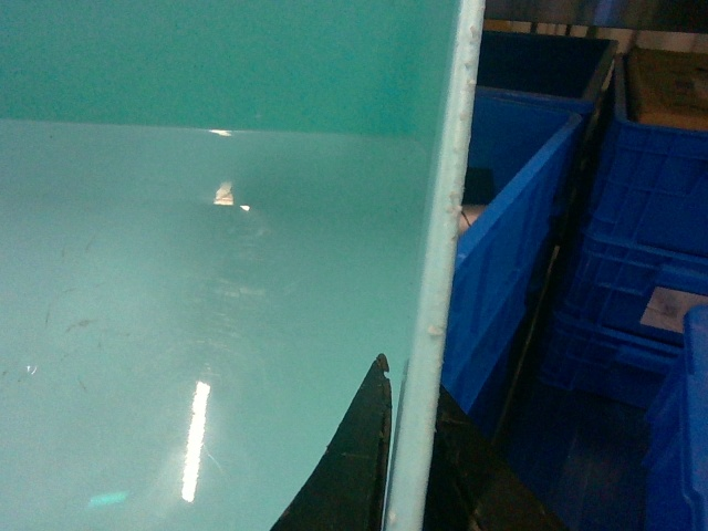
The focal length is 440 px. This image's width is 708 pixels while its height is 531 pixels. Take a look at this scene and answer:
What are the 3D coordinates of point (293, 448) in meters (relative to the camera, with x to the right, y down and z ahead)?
(-0.023, 0.059, 0.149)

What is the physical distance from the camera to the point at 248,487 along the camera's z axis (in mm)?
147

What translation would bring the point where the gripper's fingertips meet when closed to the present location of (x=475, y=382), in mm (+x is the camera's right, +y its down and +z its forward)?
(135, 114, 460)

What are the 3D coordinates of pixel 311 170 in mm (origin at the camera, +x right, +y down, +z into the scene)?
(-21, -44, 188)

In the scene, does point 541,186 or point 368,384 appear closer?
point 368,384

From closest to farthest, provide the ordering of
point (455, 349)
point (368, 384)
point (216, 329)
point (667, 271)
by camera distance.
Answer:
point (368, 384) → point (216, 329) → point (455, 349) → point (667, 271)

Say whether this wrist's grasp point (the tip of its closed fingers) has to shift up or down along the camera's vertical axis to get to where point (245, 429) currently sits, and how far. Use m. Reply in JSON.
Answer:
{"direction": "down", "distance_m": 0.031}

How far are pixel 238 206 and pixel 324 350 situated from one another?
0.240 feet

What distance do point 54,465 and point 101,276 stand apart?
72 mm

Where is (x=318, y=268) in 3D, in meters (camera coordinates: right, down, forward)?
(-0.017, -0.002, 0.174)

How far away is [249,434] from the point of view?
152 mm

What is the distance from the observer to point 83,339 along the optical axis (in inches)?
6.80

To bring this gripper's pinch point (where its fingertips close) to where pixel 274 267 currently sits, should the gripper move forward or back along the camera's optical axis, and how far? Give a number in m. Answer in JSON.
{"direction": "forward", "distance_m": 0.075}

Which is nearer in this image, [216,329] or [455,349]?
[216,329]

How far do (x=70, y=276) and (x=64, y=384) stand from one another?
46mm

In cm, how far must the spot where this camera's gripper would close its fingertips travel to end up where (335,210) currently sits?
9.6

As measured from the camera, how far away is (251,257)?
0.179m

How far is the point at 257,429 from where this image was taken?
0.152m

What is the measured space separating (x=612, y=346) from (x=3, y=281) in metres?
0.742

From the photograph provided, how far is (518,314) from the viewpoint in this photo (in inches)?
26.98

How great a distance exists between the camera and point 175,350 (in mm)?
167

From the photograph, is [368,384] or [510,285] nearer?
[368,384]

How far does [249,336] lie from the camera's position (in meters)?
0.166

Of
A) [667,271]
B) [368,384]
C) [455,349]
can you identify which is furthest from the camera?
[667,271]

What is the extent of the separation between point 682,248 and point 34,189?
0.682 m

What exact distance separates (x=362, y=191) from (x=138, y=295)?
0.100 meters

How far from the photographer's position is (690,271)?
58.1cm
